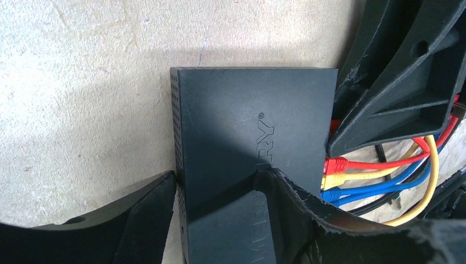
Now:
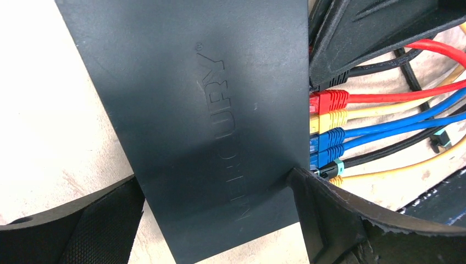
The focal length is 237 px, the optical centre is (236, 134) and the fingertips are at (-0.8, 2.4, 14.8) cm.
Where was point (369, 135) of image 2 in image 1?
[355, 194]
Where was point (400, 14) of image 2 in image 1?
[396, 117]
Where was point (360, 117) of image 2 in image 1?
[352, 179]
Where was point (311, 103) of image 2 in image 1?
[324, 166]
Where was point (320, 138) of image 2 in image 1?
[323, 194]
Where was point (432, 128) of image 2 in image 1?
[393, 192]
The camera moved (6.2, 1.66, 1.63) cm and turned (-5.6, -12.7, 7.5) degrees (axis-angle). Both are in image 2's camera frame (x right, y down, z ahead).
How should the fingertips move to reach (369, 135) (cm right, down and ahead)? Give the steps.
In image 1: (355, 194)
Lens distortion: small
Corrected for the turn = (355, 194) rotated by (5.6, 12.7, -7.5) degrees = (434, 155)
Shift in x = 434 - 369 = 65 px
Pixels from centre = 434 - 236 = 198 px
Depth = (focal length · move right - pixels from centre · move ahead) / shift = (237 · 6.2 - 198 · 1.63) / 65 = (1469.4 - 322.74) / 65 = 1146.66 / 65 = 17.6 cm
Right of the camera = (x - centre x) · depth / focal length = (369 - 236) · 17.6 / 237 = 9.9 cm
Down from the camera = (y - centre y) · depth / focal length = (135 - 134) · 17.6 / 237 = 0.1 cm
From the fingertips = (right, down, depth) - fingertips = (9.9, 0.1, 17.6) - (-0.8, 2.4, 14.8) = (10.7, -2.3, 2.8) cm
Between the fingers? no
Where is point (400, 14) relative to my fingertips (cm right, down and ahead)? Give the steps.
In image 1: (396, 117)
Lens distortion: small
Corrected for the turn = (396, 117) rotated by (5.6, 12.7, -7.5) degrees = (485, 58)
Shift in x = 485 - 400 = 85 px
Pixels from centre = 485 - 236 = 249 px
Depth = (focal length · move right - pixels from centre · move ahead) / shift = (237 · 6.2 - 249 · 1.63) / 85 = (1469.4 - 405.87) / 85 = 1063.53 / 85 = 12.5 cm
Right of the camera ≈ 8.8 cm
Down from the camera ≈ -6.4 cm
From the fingertips = (right, down, depth) - fingertips = (8.8, -6.4, 12.5) - (-0.8, 2.4, 14.8) = (9.6, -8.8, -2.3) cm
Between the fingers? no
